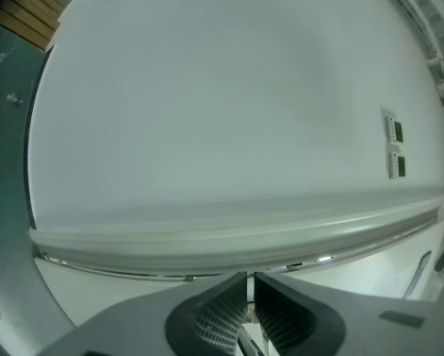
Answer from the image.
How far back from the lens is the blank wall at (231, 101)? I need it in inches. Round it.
11 in

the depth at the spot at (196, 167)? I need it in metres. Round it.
0.29 m

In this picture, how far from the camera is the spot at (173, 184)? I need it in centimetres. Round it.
30 cm

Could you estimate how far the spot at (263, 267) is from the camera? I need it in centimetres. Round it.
25 cm

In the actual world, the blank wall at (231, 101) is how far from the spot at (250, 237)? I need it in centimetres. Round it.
28 cm

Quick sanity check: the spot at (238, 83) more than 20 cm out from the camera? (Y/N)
Y

